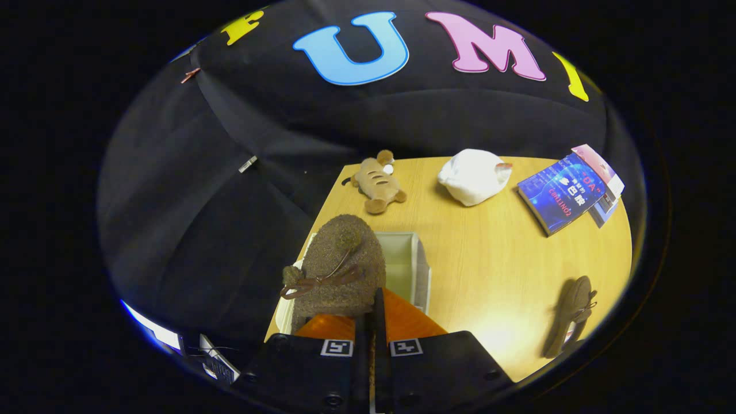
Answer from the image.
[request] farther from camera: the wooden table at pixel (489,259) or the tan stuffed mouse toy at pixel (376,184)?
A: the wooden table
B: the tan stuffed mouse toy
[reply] B: the tan stuffed mouse toy
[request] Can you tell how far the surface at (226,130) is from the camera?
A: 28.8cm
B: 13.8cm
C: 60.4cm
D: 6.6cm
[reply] C: 60.4cm
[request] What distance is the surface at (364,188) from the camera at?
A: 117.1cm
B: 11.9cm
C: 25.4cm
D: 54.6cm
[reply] D: 54.6cm
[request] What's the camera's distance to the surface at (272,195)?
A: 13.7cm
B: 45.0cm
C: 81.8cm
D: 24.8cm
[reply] C: 81.8cm
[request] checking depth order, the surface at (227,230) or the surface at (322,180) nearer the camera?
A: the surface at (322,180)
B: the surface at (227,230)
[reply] B: the surface at (227,230)
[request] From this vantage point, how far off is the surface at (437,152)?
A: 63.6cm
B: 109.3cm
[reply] A: 63.6cm
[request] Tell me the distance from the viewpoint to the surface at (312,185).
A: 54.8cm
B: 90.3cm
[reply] B: 90.3cm
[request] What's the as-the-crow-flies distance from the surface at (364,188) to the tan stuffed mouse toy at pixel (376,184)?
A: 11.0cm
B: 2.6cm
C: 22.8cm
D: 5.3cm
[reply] D: 5.3cm
